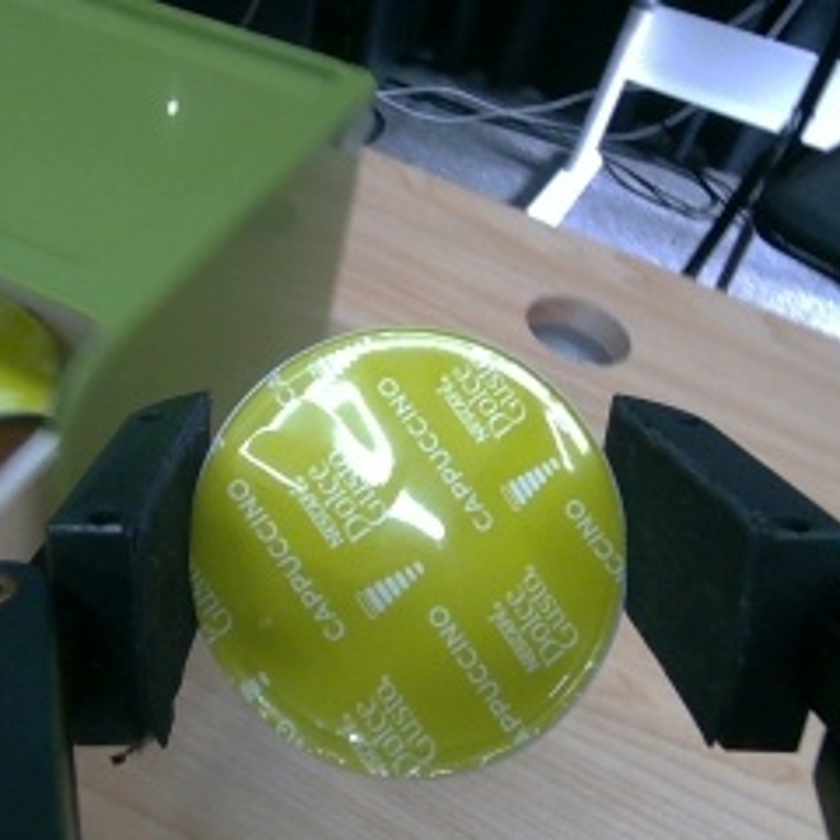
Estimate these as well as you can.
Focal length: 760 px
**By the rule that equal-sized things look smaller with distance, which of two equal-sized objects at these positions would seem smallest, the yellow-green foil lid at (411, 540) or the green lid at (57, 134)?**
The green lid.

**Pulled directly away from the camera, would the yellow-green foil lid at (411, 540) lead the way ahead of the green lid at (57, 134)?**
No.

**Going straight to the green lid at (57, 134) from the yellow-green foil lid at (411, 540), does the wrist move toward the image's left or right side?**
Left.

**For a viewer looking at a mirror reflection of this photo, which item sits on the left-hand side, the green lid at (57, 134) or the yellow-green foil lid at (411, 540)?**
The yellow-green foil lid.

